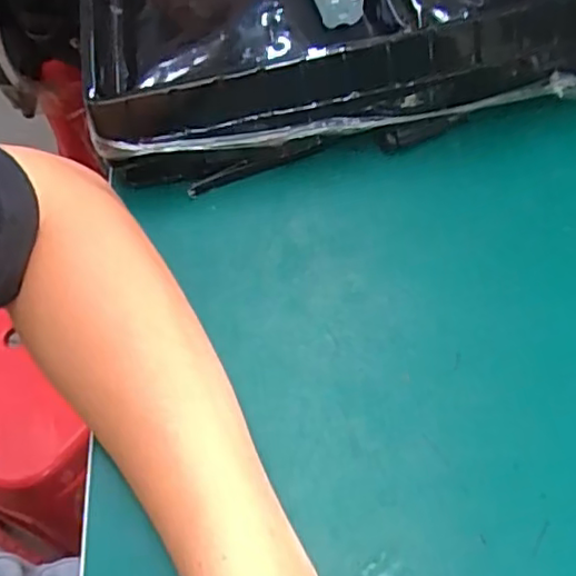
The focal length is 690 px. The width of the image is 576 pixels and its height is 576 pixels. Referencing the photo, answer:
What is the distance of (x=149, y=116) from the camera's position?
0.381 meters

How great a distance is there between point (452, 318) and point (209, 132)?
0.561 feet

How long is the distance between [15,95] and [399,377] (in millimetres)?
837

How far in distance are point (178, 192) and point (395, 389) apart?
178 millimetres

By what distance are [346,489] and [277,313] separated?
100 mm

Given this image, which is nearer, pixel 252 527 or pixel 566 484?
pixel 252 527

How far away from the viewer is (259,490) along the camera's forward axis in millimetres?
290

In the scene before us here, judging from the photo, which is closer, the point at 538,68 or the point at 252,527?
the point at 252,527

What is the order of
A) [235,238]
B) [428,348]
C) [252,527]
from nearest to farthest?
[252,527], [428,348], [235,238]

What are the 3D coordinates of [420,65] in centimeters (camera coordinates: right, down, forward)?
(7.7, -12.8, 38.4)

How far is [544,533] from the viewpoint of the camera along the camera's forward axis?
311mm

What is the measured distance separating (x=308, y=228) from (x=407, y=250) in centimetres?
5.8

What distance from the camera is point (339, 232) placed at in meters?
0.391

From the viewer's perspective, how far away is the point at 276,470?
331 millimetres

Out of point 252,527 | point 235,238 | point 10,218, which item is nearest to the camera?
point 252,527

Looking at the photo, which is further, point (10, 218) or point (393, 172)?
point (393, 172)

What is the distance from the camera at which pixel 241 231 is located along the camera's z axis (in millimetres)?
402

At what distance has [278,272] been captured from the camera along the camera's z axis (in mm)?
386

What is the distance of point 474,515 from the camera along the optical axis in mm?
316

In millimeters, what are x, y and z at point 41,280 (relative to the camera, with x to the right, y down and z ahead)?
(-108, -4, 308)

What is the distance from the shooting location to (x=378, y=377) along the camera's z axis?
352 millimetres

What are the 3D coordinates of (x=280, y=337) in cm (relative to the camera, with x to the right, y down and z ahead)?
(-0.4, 2.6, 36.8)

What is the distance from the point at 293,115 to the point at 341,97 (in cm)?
3.0
